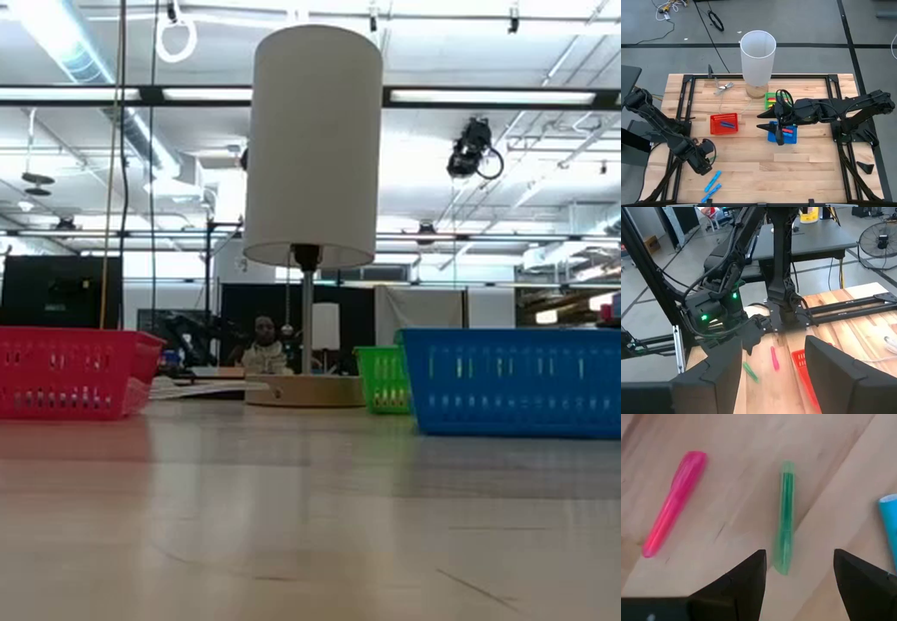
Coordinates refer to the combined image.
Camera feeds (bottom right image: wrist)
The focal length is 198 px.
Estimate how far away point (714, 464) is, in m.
0.146
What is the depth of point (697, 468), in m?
0.143
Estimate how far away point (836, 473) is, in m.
0.160
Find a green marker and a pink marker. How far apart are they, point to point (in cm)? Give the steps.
Green marker: pixel (786, 516), depth ≈ 15.9 cm
Pink marker: pixel (674, 502), depth ≈ 14.4 cm
Offset in the image plane ≈ 8.4 cm
Depth offset = 15.9 - 14.4 = 1.5 cm
Straight-line distance = √(offset in the image plane² + depth offset²) = √(8.4² + 1.5²) = 8.5 cm
